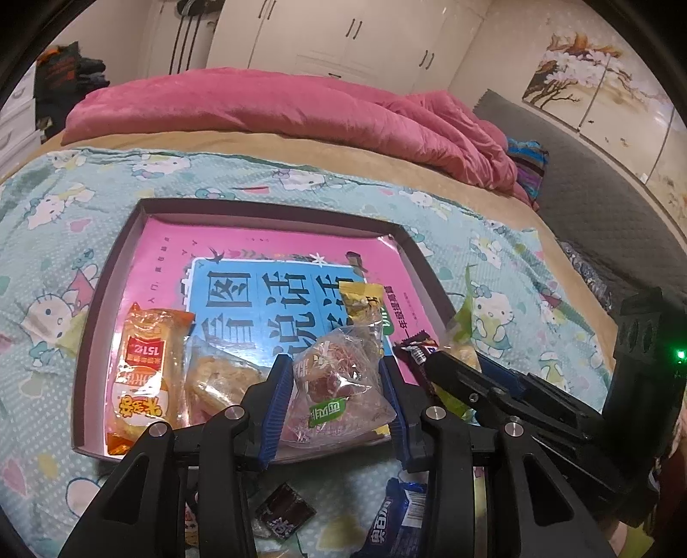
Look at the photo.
Do you think pixel <486, 181> or pixel <526, 410> is closer to the camera?

Pixel <526, 410>.

Estimate depth: pixel <443, 175>. Use inches.

28.5 inches.

Estimate how far from the lens pixel <176, 111> is. Use inches.

13.7 inches.

Pixel <285, 92> and pixel <168, 382>: which one is nearer to the camera?

Pixel <168, 382>.

camera to pixel <224, 183> distance pls
Use inches.

12.0 inches.

